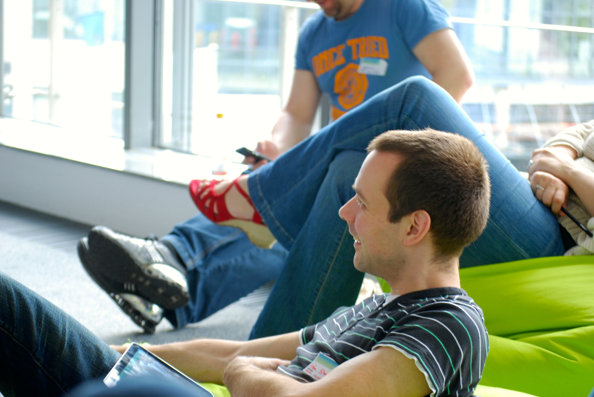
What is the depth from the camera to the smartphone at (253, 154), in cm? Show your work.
Edges: (241, 147), (269, 161)
Real span across the line of sight ≈ 8.6 cm
Apparent span = √((269 − 241)² + (161 − 147)²) = 31 px
Focal length ≈ 1350 px
Distance from the camera = focal length × real span ÷ apparent span = 1350 × 8.6 ÷ 31 = 374.5 cm
